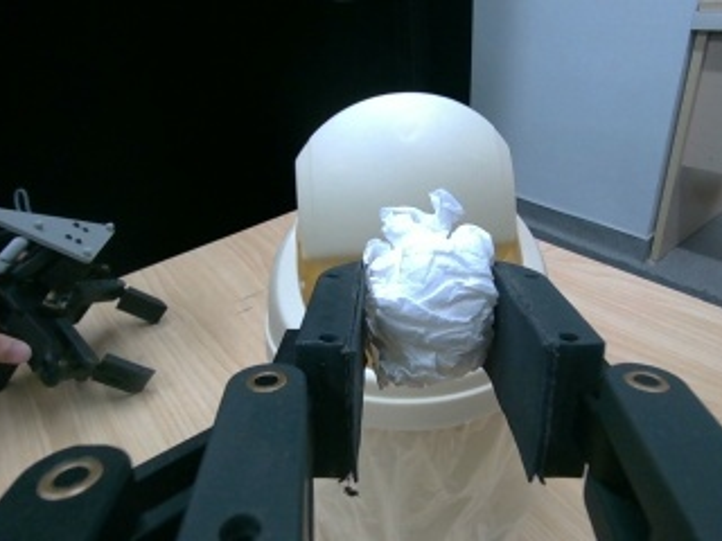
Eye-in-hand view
Give the pixel coordinates of the crumpled white paper ball. It may not be in the frame, in which case answer "None".
Answer:
(x=429, y=291)
How much extra depth does pixel (x=427, y=28) have over pixel (x=98, y=116)? Tell me briefly.
Answer:
Approximately 40.7 cm.
